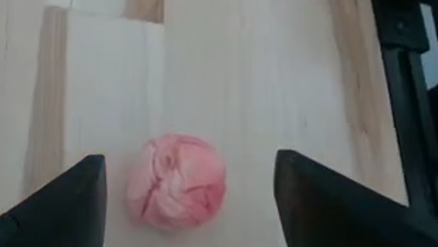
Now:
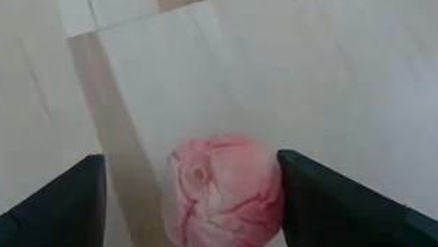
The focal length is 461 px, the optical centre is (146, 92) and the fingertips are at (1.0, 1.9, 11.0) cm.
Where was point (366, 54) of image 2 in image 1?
[261, 116]
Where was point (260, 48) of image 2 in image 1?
[184, 77]
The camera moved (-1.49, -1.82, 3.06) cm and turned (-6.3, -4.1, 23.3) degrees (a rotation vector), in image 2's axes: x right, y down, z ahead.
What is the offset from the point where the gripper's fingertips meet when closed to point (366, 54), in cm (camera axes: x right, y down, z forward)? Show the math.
Same point in image 1: (261, 116)
Lens distortion: small
With the camera's turn undone = (261, 116) rotated by (6.3, 4.1, -23.3) degrees = (286, 11)
Parallax in x = 286 - 366 = -80 px
Pixels from centre = 286 - 146 = 140 px
Depth = (focal length * move right - pixels from centre * move ahead) / parallax = (461 * (-1.49) - 140 * 3.06) / (-80) = (-686.89 - 428.4) / (-80) = -1115.29 / (-80) = 13.9 cm
Right of the camera = (x - centre x) * depth / focal length = (366 - 146) * 13.9 / 461 = 6.6 cm
Down from the camera = (y - centre y) * depth / focal length = (54 - 92) * 13.9 / 461 = -1.1 cm
From the fingertips = (right, down, depth) - fingertips = (6.6, -1.1, 13.9) - (1.0, 1.9, 11.0) = (5.6, -3.0, 2.9) cm
Would closing now pinch that exact spot? no
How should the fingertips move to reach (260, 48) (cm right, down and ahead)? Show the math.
Same point in image 1: (184, 77)
Lens distortion: small
With the camera's turn undone = (184, 77) rotated by (6.3, 4.1, -23.3) degrees = (198, 6)
Parallax in x = 198 - 260 = -62 px
Pixels from centre = 198 - 146 = 52 px
Depth = (focal length * move right - pixels from centre * move ahead) / parallax = (461 * (-1.49) - 52 * 3.06) / (-62) = (-686.89 - 159.12) / (-62) = -846.01 / (-62) = 13.6 cm
Right of the camera = (x - centre x) * depth / focal length = (260 - 146) * 13.6 / 461 = 3.4 cm
Down from the camera = (y - centre y) * depth / focal length = (48 - 92) * 13.6 / 461 = -1.3 cm
From the fingertips = (right, down, depth) - fingertips = (3.4, -1.3, 13.6) - (1.0, 1.9, 11.0) = (2.4, -3.2, 2.6) cm
Would closing now pinch that exact spot? no
